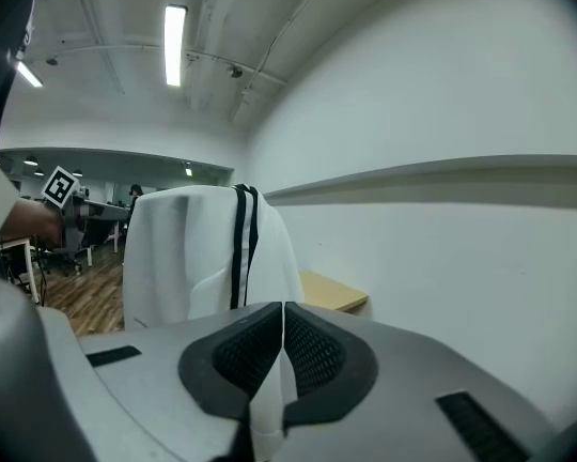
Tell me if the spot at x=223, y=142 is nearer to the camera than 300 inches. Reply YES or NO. YES
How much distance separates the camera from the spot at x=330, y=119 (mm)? It's roughly 1088 millimeters from the lens.
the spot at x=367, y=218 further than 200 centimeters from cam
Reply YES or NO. NO
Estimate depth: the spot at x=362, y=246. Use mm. About 1029 millimeters.
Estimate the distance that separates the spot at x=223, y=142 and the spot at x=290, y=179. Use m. Just about 2.313 meters.
